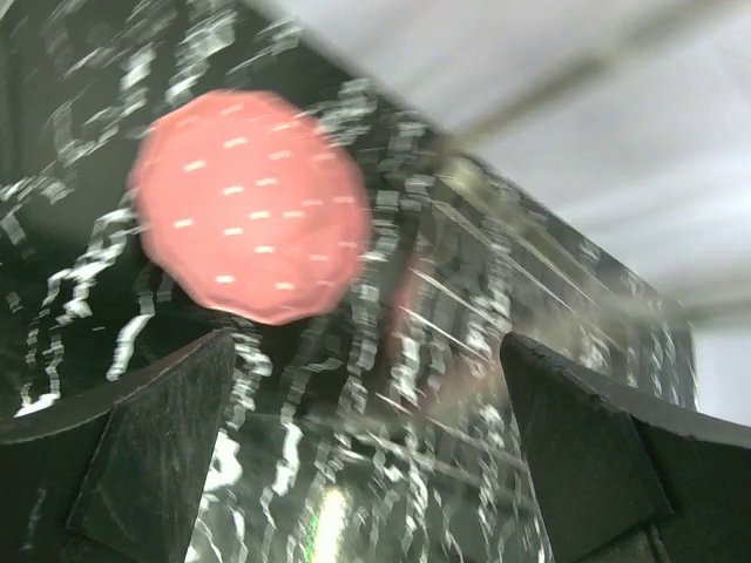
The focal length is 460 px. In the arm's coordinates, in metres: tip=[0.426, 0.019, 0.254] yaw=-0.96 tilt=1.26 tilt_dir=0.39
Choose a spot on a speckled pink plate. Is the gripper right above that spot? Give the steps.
Speckled pink plate: pixel (254, 211)
Where the gripper would land: (183, 394)
Gap right in the picture ~ 0.032 m
Gap up in the picture ~ 0.154 m
Picture right, in the arm's axes = (cos(yaw), sin(yaw)) = (cos(-0.96), sin(-0.96)) = (0.574, -0.819)
Picture up, in the arm's axes = (-sin(yaw), cos(yaw)) = (0.819, 0.574)
Move = gap right * picture right + gap up * picture up = 0.032 * (0.574, -0.819) + 0.154 * (0.819, 0.574) = (0.144, 0.062) m
Goal = tip + move = (0.426, 0.019) + (0.144, 0.062) = (0.570, 0.081) m
Distance to move = sqrt(0.144**2 + 0.062**2) = 0.157 m
Lined up (within 0.02 m)? 0.157 >= 0.02, so no
